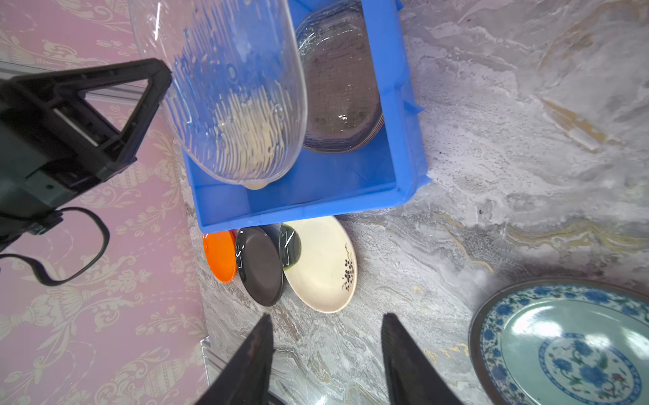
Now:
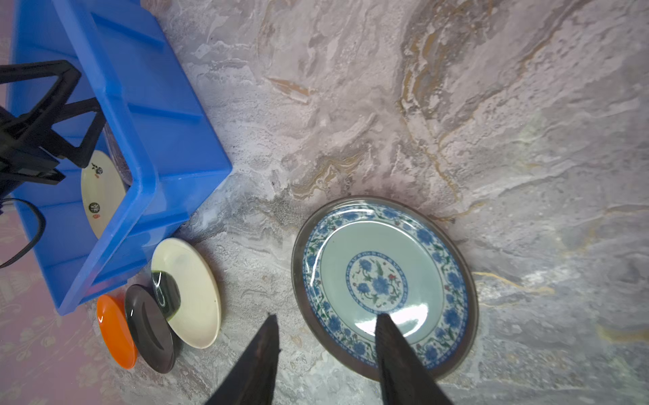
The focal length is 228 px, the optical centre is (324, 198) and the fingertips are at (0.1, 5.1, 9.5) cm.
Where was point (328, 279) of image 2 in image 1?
[513, 333]
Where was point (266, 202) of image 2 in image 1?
[459, 225]
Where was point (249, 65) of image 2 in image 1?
[517, 73]
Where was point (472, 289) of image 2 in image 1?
out of view
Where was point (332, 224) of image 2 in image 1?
[559, 292]
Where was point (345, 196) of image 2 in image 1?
[593, 274]
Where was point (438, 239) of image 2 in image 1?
out of view
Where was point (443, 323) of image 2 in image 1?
out of view
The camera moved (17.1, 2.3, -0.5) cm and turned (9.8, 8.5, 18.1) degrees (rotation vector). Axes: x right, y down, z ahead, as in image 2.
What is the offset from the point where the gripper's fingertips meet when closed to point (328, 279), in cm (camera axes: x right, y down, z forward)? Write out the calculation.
In image 1: (513, 333)
Lens distortion: small
Corrected for the turn = (513, 333) rotated by (-9.8, -8.5, -18.1) degrees = (512, 308)
Shift in x = 512 - 328 = 184 px
Pixels from centre = 512 - 324 = 188 px
Depth = (focal length * move right - pixels from centre * move ahead) / shift = (228 * 17.1 - 188 * (-0.5)) / 184 = (3898.8 - (-94)) / 184 = 3992.8 / 184 = 21.7 cm
Right of the camera: about 0.4 cm
Down from the camera: about 7.2 cm
From the fingertips = (right, down, depth) - fingertips = (0.4, 7.2, 21.7) - (0.1, 5.1, 9.5) = (0.3, 2.1, 12.2) cm
Would the fingertips close on that exact spot? no
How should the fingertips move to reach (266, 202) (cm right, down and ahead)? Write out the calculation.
In image 1: (459, 225)
Lens distortion: small
Corrected for the turn = (459, 225) rotated by (-9.8, -8.5, -18.1) degrees = (427, 225)
Shift in x = 427 - 266 = 161 px
Pixels from centre = 427 - 324 = 103 px
Depth = (focal length * move right - pixels from centre * move ahead) / shift = (228 * 17.1 - 103 * (-0.5)) / 161 = (3898.8 - (-51.5)) / 161 = 3950.3 / 161 = 24.5 cm
Right of the camera = (x - centre x) * depth / focal length = (266 - 324) * 24.5 / 228 = -6.2 cm
Down from the camera = (y - centre y) * depth / focal length = (202 - 198) * 24.5 / 228 = 0.4 cm
From the fingertips = (right, down, depth) - fingertips = (-6.2, 0.4, 24.5) - (0.1, 5.1, 9.5) = (-6.3, -4.7, 15.0) cm
Would the fingertips close on that exact spot? no
